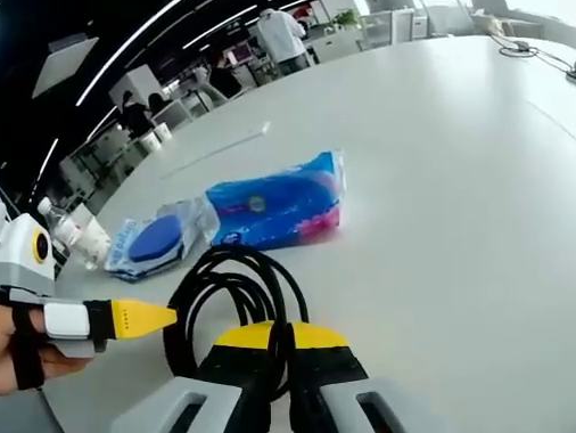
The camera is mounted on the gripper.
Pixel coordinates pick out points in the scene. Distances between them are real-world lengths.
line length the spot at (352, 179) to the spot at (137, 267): 28.9 cm
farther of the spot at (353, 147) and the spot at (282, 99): the spot at (282, 99)
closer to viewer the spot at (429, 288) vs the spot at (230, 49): the spot at (429, 288)
